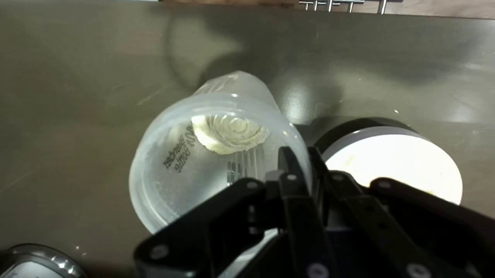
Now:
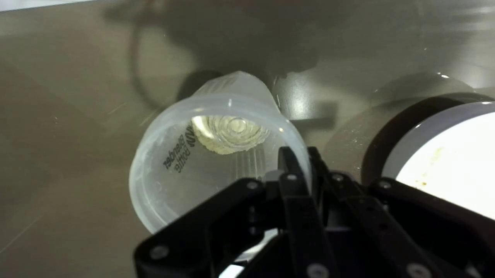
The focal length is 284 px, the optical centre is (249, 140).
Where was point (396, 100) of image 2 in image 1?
[337, 116]
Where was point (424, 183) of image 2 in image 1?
hidden
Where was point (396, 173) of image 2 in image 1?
hidden
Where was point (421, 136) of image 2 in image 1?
[339, 145]
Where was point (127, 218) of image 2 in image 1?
[111, 178]
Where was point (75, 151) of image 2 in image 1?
[78, 116]
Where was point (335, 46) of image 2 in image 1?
[293, 65]
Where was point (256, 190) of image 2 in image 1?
on the gripper
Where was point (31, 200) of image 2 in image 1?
[35, 150]
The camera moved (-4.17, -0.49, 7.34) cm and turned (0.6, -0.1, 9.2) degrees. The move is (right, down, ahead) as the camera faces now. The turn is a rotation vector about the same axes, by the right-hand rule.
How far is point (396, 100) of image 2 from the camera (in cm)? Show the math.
Same point in image 1: (337, 116)
Lens distortion: small
Without the rotation = (337, 116) rotated by (-0.6, 0.1, -9.2) degrees = (333, 105)
Parallax in x = 333 - 396 = -63 px
Pixels from centre = 333 - 249 = 84 px
Depth = (focal length × move right - pixels from centre × move ahead) / parallax = (284 × (-4.17) - 84 × 7.34) / (-63) = (-1184.28 - 616.56) / (-63) = -1800.84 / (-63) = 28.6 cm
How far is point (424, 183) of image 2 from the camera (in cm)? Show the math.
Same point in image 1: hidden, so can't triangulate
Depth ≈ 24.6 cm
